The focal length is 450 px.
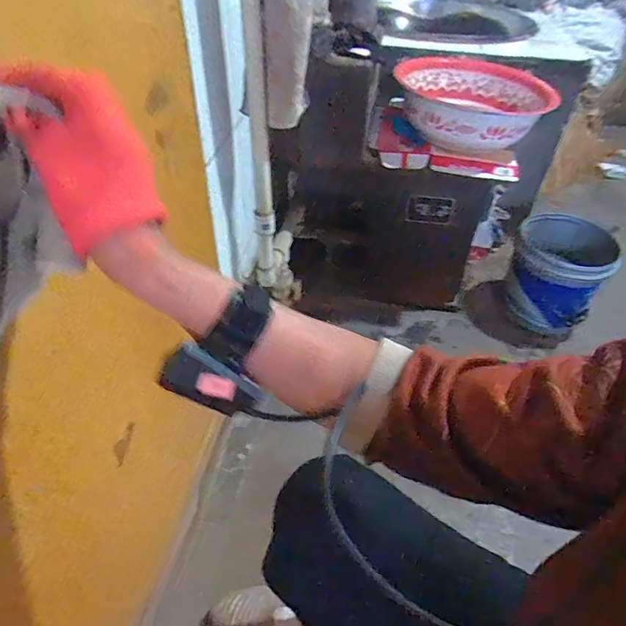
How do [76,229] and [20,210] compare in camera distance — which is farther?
[20,210]

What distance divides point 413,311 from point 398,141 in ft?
1.65

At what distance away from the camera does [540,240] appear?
135.1cm

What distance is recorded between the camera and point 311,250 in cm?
150.4

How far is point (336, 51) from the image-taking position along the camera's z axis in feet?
3.19

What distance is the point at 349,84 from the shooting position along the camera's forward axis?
1.02 metres

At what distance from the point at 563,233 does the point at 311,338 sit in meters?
1.27

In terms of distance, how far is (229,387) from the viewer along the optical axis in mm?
321

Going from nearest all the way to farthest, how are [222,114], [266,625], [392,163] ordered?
[266,625] < [222,114] < [392,163]

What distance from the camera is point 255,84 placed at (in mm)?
804

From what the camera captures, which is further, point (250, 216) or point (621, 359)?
point (250, 216)

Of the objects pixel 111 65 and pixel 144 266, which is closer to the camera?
pixel 144 266

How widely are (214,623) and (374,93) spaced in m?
1.11

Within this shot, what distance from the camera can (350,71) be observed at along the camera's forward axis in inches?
39.43

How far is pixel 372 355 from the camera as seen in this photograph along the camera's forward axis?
0.36m

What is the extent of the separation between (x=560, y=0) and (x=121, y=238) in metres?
2.46

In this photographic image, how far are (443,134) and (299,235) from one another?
1.796ft

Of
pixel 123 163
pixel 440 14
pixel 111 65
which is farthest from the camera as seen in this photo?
pixel 440 14

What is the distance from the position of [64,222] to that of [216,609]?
75.4cm

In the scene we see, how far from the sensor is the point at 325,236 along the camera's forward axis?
143.5 cm

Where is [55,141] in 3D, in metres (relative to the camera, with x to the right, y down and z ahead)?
(-0.157, -0.105, 0.279)

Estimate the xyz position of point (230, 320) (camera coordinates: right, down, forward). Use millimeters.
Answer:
(-61, 6, 336)

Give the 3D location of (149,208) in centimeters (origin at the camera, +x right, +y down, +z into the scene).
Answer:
(-11.0, -7.0, 30.7)
